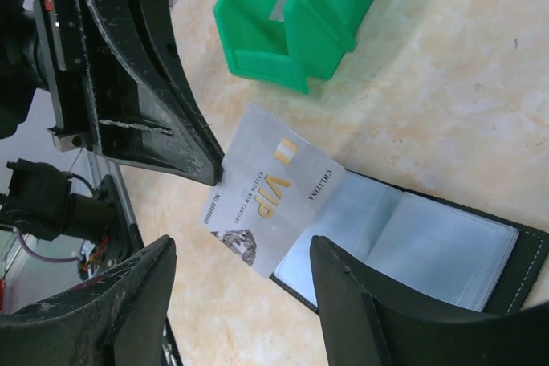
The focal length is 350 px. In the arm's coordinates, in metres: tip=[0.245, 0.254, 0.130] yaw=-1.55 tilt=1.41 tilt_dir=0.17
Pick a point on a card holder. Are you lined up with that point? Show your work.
Card holder: pixel (524, 264)
Going straight down, the gripper lands at: (368, 288)
Error right in the image: about 0.087 m
Error up in the image: about -0.003 m
Image right, in the arm's axes = (cos(yaw), sin(yaw)) = (cos(-1.55), sin(-1.55)) = (0.021, -1.000)
Image up, in the arm's axes = (-sin(yaw), cos(yaw)) = (1.000, 0.021)
Move = error right * image right + error up * image up = 0.087 * (0.021, -1.000) + (-0.003) * (1.000, 0.021) = (-0.001, -0.087) m
Target = tip + move = (0.245, 0.254) + (-0.001, -0.087) = (0.244, 0.167) m
Length of the move = sqrt((-0.001)^2 + (-0.087)^2) = 0.087 m
Lined up (within 0.02 m)? 0.087 >= 0.02, so no
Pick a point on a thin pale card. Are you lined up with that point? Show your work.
Thin pale card: pixel (282, 176)
Going straight down, the gripper lands at: (368, 288)
Error right in the image: about 0.016 m (as if seen from straight overhead; perspective puts the point's pixel left of the landing spot)
Error up in the image: about 0.031 m
Image right, in the arm's axes = (cos(yaw), sin(yaw)) = (cos(-1.55), sin(-1.55)) = (0.021, -1.000)
Image up, in the arm's axes = (-sin(yaw), cos(yaw)) = (1.000, 0.021)
Move = error right * image right + error up * image up = 0.016 * (0.021, -1.000) + 0.031 * (1.000, 0.021) = (0.031, -0.015) m
Target = tip + move = (0.245, 0.254) + (0.031, -0.015) = (0.276, 0.239) m
Length of the move = sqrt(0.031^2 + (-0.015)^2) = 0.034 m
Lined up (within 0.02 m)? 0.034 >= 0.02, so no
